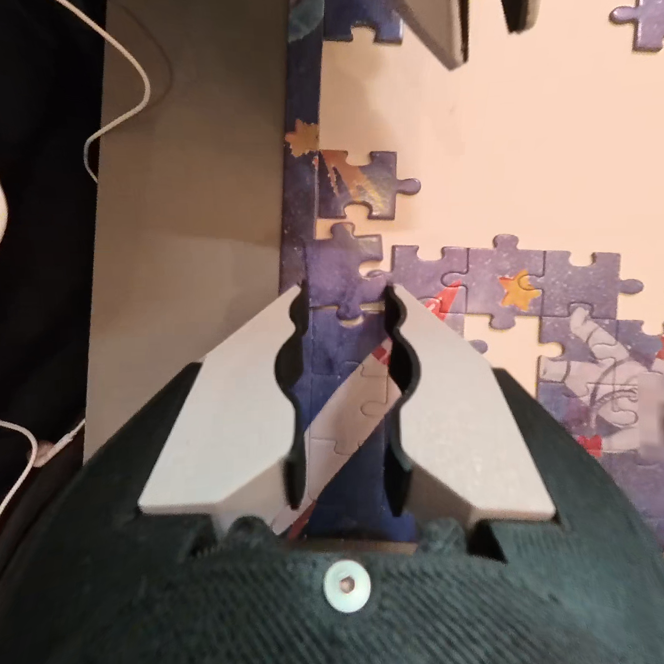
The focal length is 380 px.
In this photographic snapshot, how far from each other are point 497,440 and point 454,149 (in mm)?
126

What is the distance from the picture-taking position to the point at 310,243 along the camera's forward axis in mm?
158

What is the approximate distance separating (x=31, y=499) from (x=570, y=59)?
1.105 feet

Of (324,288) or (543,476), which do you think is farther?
(324,288)

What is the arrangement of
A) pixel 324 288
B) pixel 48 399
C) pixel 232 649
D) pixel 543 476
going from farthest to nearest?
1. pixel 48 399
2. pixel 324 288
3. pixel 543 476
4. pixel 232 649

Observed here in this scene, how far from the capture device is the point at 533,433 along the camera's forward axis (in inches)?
2.95

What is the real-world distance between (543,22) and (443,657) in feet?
0.674

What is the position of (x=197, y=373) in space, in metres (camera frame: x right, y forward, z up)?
(-0.031, 0.092, -0.009)

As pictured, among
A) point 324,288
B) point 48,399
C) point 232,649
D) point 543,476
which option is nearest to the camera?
point 232,649

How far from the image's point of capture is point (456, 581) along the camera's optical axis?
5.1 centimetres

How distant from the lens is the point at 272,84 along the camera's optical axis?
0.154m

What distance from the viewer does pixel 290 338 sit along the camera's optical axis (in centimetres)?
10.3

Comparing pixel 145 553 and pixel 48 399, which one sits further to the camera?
pixel 48 399

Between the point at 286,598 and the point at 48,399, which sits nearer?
the point at 286,598

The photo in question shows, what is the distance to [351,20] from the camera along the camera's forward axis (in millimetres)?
150

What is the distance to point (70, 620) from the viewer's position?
53 mm

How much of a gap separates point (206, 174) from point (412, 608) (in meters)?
0.160

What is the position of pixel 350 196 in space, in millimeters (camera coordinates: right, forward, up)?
(8, 155, 56)

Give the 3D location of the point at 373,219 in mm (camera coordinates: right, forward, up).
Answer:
(17, 156, 47)

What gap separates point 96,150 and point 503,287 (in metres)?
0.184

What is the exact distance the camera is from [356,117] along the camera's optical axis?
0.153m

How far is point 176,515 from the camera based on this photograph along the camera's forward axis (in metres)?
0.064

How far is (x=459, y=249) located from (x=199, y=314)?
11.1cm
